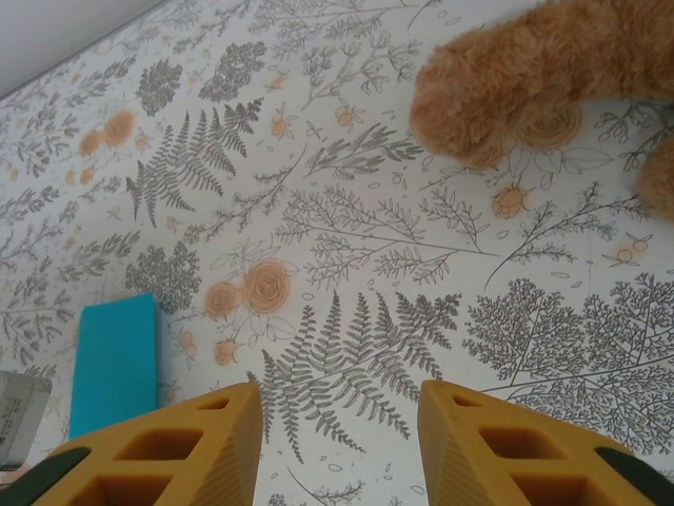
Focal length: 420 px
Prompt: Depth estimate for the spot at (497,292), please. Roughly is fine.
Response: 24 centimetres.

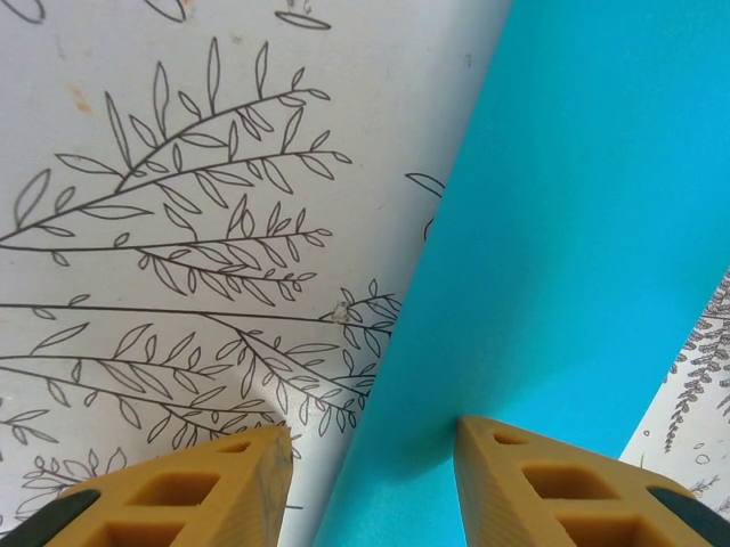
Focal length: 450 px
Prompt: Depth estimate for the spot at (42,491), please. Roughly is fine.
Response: 8 centimetres.

